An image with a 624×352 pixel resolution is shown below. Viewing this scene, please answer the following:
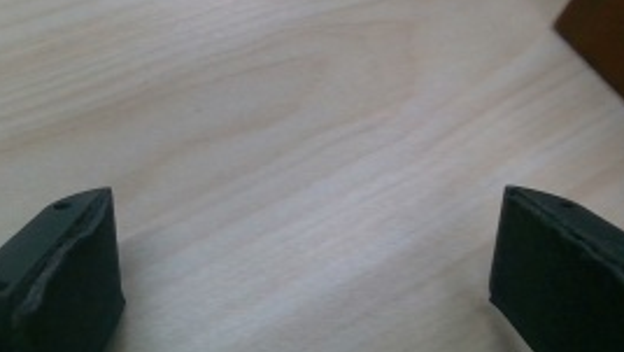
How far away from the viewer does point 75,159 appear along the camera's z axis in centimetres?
11.5

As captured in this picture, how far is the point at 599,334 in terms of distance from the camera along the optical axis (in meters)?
0.073

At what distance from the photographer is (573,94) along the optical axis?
14.4cm

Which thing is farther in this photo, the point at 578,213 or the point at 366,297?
the point at 366,297

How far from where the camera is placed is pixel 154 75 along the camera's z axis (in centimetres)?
12.9

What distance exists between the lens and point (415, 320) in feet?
0.355

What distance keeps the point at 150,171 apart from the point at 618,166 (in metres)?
0.114

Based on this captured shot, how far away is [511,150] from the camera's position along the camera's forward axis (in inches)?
5.21

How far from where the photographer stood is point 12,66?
0.125 m

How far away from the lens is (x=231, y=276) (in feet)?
0.351

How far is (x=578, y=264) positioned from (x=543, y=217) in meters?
0.011

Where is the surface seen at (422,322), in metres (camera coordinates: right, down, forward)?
(0.023, 0.031, 0.108)

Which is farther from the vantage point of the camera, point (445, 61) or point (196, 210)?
point (445, 61)

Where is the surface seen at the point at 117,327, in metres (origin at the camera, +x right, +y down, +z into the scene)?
(-0.039, 0.031, 0.098)

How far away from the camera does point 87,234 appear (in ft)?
0.233

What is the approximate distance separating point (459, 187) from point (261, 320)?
0.187ft

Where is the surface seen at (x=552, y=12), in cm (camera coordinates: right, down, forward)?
(7.1, -4.8, 15.9)

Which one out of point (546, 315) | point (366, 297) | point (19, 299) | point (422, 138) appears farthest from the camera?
point (422, 138)

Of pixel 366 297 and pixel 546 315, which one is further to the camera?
pixel 366 297

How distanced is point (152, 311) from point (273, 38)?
0.262 feet

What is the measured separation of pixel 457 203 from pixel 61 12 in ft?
0.384

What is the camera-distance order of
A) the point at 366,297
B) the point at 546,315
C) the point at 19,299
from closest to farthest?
1. the point at 19,299
2. the point at 546,315
3. the point at 366,297

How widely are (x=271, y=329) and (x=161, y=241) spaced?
0.031 m
